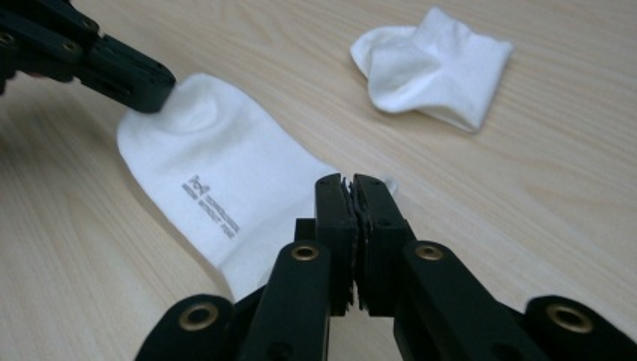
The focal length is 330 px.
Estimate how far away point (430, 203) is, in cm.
17.3
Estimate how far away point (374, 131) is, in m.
0.201
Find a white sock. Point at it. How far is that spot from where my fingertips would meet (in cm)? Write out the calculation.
Where the fingertips would meet: pixel (343, 199), depth ≈ 11.2 cm
White sock: pixel (224, 172), depth ≈ 18.2 cm
Ahead = object depth − fingertip depth = 18.2 − 11.2 = 7.0 cm
Right of the fingertips ≈ -6.1 cm
Down from the fingertips ≈ -1.1 cm
Straight-line distance = √(ahead² + right² + down²) = √(7.0² + (-6.1)² + (-1.1)²) = 9.3 cm
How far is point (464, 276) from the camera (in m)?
0.061
